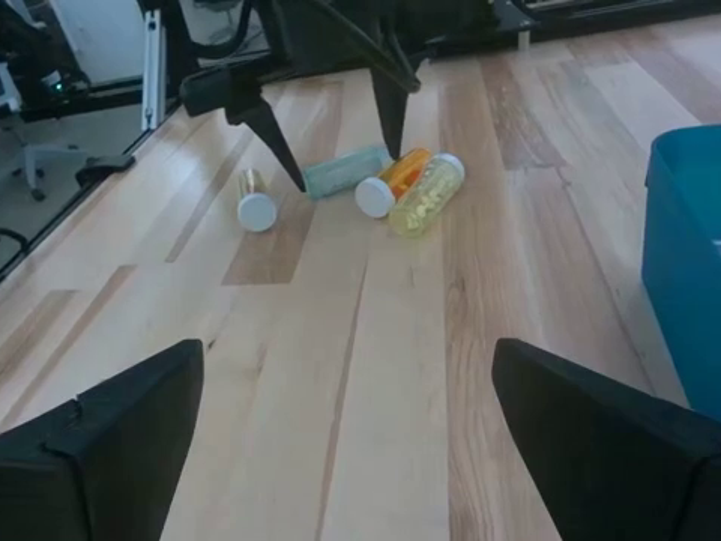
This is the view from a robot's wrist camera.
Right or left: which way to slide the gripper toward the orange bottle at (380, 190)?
Right.
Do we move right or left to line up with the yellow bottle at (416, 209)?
Right.
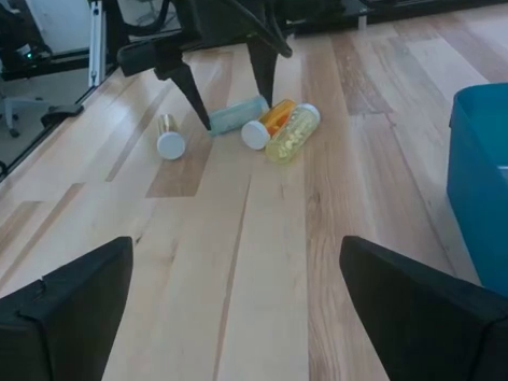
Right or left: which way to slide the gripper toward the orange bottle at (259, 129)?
Right.
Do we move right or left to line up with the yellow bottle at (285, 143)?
Right.
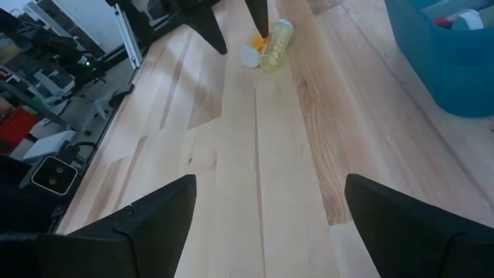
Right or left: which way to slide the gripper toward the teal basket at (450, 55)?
Right.
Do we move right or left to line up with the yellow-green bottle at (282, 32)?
Right.
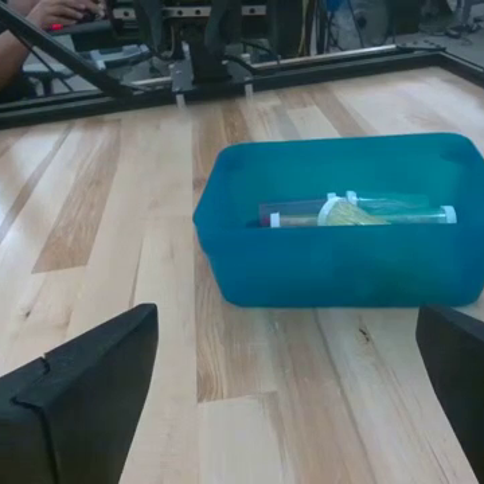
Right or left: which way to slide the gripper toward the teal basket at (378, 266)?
Right.
